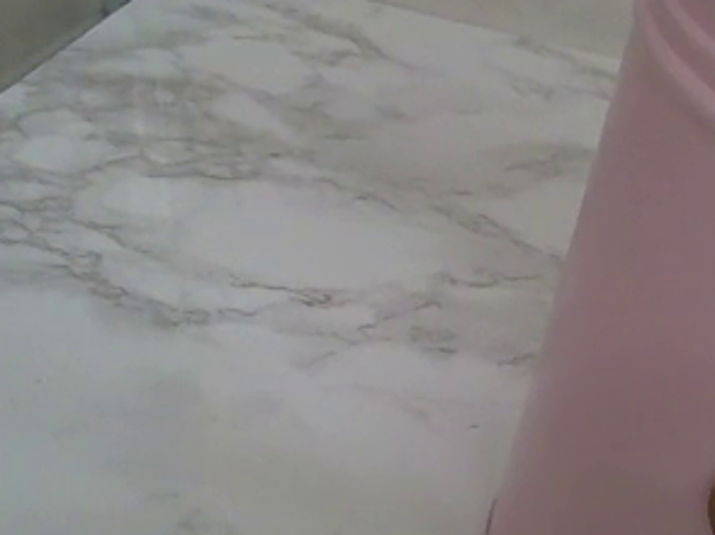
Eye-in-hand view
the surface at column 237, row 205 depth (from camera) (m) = 0.33
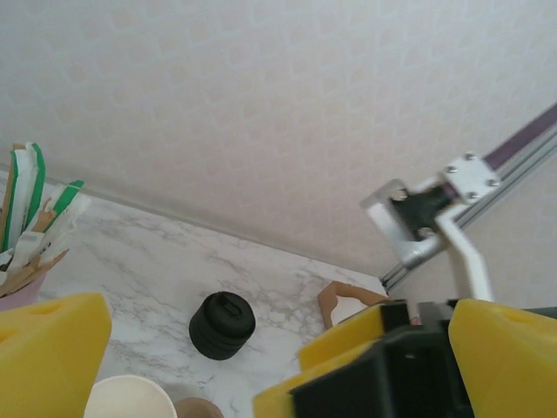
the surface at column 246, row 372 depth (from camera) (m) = 0.52
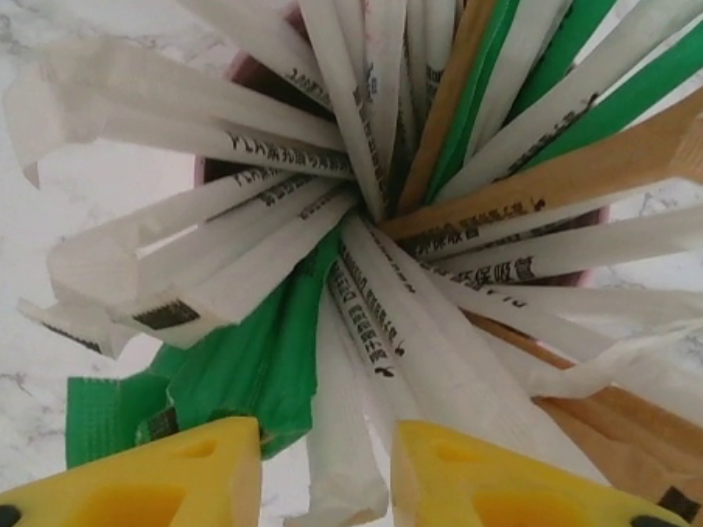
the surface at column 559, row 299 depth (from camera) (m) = 0.14
